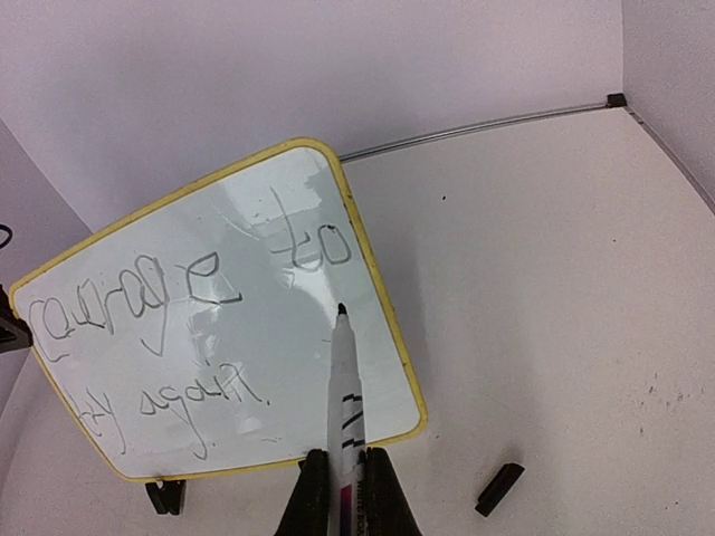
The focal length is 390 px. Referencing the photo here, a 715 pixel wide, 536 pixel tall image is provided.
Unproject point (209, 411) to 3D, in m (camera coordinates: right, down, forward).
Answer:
(-0.102, 0.105, 0.257)

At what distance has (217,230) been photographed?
218 mm

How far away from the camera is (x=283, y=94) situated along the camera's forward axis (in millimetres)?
557

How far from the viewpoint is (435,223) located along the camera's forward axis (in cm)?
41.1

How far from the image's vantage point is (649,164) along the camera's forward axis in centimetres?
35.0

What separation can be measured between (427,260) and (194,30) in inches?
18.98

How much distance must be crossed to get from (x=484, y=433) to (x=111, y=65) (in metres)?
0.741

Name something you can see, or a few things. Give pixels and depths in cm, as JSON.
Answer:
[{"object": "white marker", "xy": [344, 391], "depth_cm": 10.6}]

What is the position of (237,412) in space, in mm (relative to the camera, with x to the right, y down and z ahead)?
(-80, 104, 256)

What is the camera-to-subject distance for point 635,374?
230 mm

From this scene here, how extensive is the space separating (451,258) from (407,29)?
0.338 m

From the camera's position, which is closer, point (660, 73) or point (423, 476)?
point (423, 476)

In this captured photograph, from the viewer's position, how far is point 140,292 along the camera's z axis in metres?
0.231

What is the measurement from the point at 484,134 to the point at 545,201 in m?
0.165

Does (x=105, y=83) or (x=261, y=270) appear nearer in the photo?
(x=261, y=270)

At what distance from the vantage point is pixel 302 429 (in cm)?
25.7

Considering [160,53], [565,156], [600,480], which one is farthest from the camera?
[160,53]

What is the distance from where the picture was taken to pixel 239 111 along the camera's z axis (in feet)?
1.914
